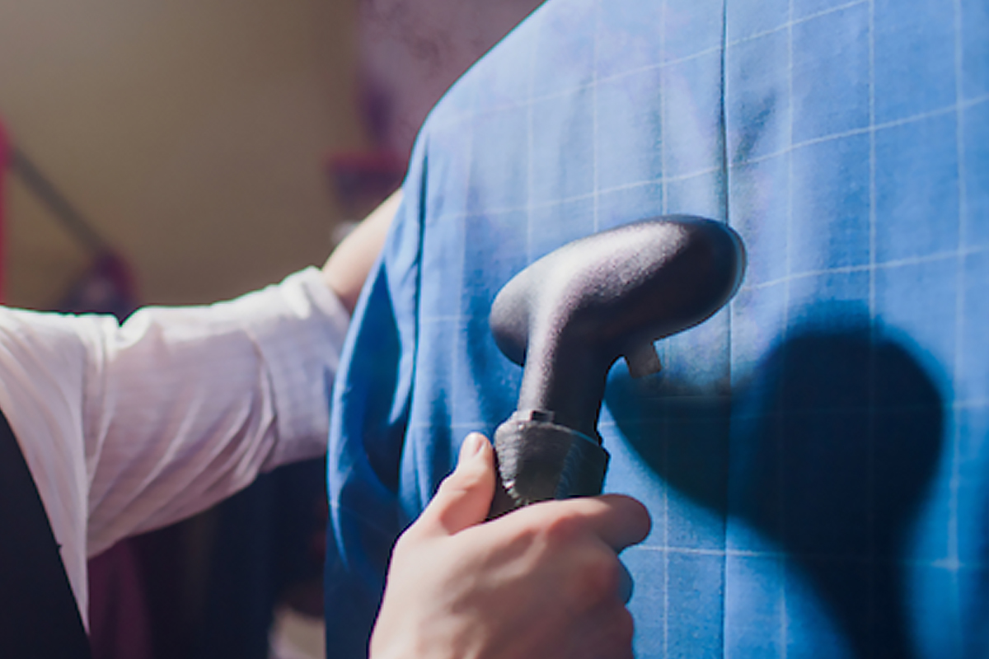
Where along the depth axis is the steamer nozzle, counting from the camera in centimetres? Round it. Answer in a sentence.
The camera is 40 centimetres from the steamer nozzle.
